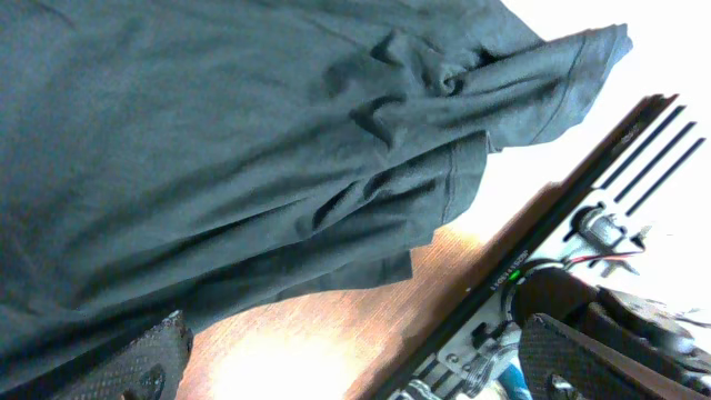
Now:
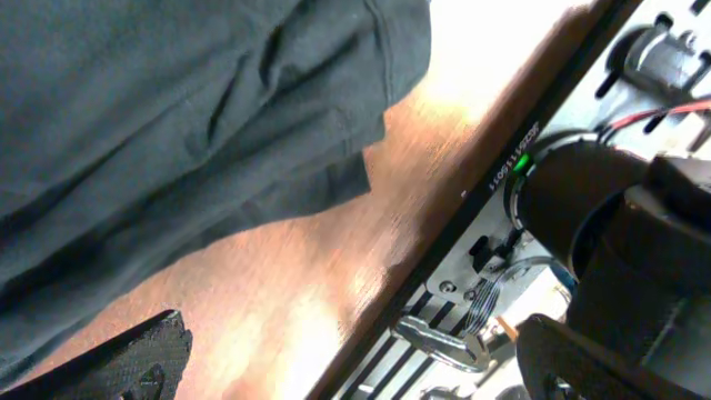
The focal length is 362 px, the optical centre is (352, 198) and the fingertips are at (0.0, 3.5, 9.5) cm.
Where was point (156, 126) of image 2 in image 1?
[283, 209]
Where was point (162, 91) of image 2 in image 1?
[301, 189]
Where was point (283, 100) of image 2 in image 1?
[377, 209]
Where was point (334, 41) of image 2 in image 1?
[421, 182]
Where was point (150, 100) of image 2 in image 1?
[289, 192]
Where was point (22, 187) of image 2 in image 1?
[163, 233]
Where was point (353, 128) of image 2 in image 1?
[419, 236]
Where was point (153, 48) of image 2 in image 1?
[303, 162]
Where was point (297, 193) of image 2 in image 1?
[358, 272]
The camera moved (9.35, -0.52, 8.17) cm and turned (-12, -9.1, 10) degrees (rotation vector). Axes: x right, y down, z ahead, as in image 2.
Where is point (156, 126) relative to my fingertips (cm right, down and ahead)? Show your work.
In image 1: (283, 209)
Lens distortion: small
With the camera's turn undone = (283, 209) rotated by (12, 9.1, -10) degrees = (337, 140)
Disparity in x = 337 - 156 = 181 px
Pixels from centre = 337 - 352 = -15 px
Depth = (focal length × move right - pixels from centre × move ahead) / disparity = (362 × 9.35 - (-15) × 8.17) / 181 = (3384.7 - (-122.55)) / 181 = 3507.25 / 181 = 19.4 cm
Right of the camera ≈ -10.7 cm
Down from the camera ≈ -3.9 cm
From the fingertips = (right, down, depth) - fingertips = (-10.7, -3.9, 19.4) - (0.0, 3.5, 9.5) = (-10.7, -7.4, 9.9) cm
Between the fingers? no
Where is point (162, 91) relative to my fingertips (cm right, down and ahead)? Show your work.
In image 1: (301, 189)
Lens distortion: small
With the camera's turn undone = (301, 189) rotated by (12, 9.1, -10) degrees = (351, 117)
Disparity in x = 351 - 162 = 189 px
Pixels from centre = 351 - 352 = -1 px
Depth = (focal length × move right - pixels from centre × move ahead) / disparity = (362 × 9.35 - (-1) × 8.17) / 189 = (3384.7 - (-8.17)) / 189 = 3392.87 / 189 = 18.0 cm
Right of the camera ≈ -9.6 cm
Down from the camera ≈ -5.4 cm
From the fingertips = (right, down, depth) - fingertips = (-9.6, -5.4, 18.0) - (0.0, 3.5, 9.5) = (-9.6, -8.9, 8.5) cm
Between the fingers? no
